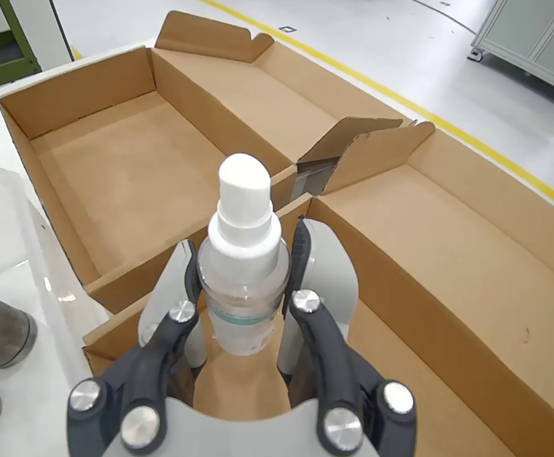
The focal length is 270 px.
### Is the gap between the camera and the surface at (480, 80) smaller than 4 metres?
yep

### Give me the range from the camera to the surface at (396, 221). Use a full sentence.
Seen from the camera, the surface at (396, 221) lies at a depth of 0.254 metres.

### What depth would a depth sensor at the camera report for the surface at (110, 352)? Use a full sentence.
The camera sees the surface at (110, 352) at a depth of 0.178 metres.

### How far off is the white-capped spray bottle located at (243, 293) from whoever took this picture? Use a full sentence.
The white-capped spray bottle located at (243, 293) has a depth from the camera of 0.102 metres.

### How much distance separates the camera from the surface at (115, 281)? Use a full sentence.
The camera sees the surface at (115, 281) at a depth of 0.188 metres.

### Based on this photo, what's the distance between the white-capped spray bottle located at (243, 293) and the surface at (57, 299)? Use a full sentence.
The actual distance between the white-capped spray bottle located at (243, 293) and the surface at (57, 299) is close to 0.125 metres.

